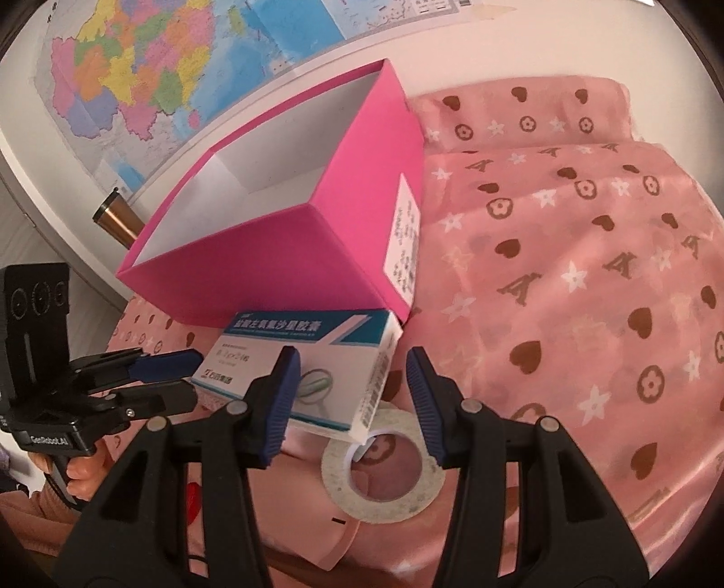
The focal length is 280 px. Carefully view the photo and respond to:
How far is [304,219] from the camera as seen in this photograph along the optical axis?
9.2cm

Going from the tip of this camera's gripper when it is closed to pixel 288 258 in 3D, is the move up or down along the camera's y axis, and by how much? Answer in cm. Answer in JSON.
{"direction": "up", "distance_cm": 4.7}

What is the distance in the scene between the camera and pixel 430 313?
161 millimetres

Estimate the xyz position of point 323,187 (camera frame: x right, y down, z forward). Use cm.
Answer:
(-0.9, -3.3, 9.2)

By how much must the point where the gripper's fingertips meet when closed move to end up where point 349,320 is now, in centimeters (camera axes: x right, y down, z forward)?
(-0.2, -1.9, 1.0)

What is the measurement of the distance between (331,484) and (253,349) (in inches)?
3.35

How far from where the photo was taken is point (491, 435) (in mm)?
60

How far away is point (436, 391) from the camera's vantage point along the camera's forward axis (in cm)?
8.4

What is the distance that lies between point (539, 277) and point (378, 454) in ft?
0.442

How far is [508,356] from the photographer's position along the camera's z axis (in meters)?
0.124

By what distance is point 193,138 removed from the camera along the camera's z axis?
0.372m

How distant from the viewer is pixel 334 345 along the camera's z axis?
0.129 metres

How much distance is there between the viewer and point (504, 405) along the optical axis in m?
0.111

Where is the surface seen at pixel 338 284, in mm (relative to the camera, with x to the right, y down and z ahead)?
(-6, 0, 124)

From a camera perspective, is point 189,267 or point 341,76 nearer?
point 189,267

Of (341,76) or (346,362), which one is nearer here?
(346,362)

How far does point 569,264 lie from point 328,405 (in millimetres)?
156

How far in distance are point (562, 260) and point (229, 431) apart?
186mm

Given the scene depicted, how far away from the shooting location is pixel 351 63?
249 mm

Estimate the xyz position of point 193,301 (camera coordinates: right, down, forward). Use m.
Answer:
(-0.125, 0.013, 0.197)

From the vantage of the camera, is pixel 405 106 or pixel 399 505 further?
pixel 405 106

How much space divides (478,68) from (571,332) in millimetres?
285

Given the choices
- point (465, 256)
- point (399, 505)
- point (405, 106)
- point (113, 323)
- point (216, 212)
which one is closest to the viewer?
point (399, 505)

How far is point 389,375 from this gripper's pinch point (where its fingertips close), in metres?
0.033

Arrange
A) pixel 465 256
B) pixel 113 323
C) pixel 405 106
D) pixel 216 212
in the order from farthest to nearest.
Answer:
1. pixel 113 323
2. pixel 216 212
3. pixel 405 106
4. pixel 465 256

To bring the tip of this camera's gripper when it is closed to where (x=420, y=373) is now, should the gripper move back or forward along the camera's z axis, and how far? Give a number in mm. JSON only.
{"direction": "back", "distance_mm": 34}

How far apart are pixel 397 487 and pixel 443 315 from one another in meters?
0.099
